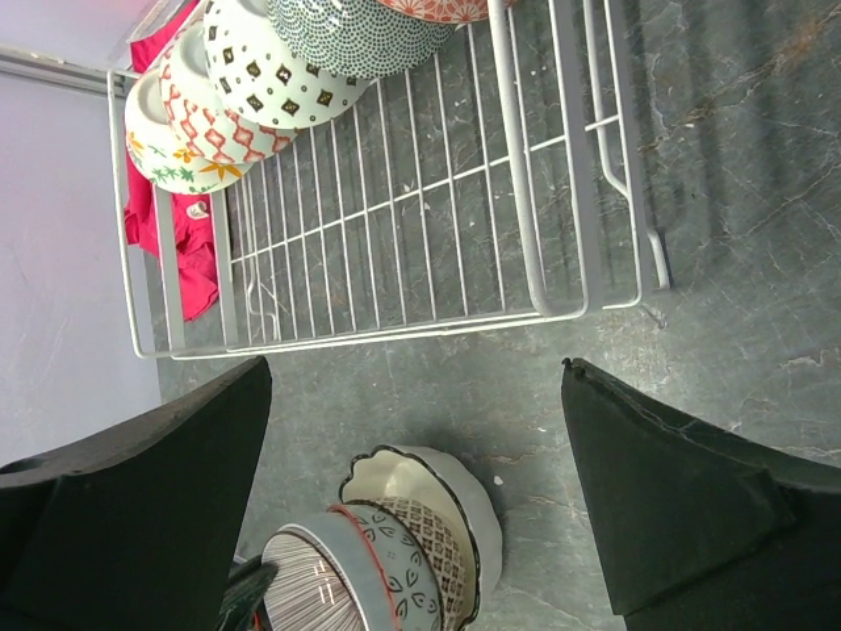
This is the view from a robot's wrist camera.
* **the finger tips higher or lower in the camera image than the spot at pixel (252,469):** Higher.
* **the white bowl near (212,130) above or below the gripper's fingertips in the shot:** Above.
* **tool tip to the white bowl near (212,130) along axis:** 25 cm.
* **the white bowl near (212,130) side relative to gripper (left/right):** Left.
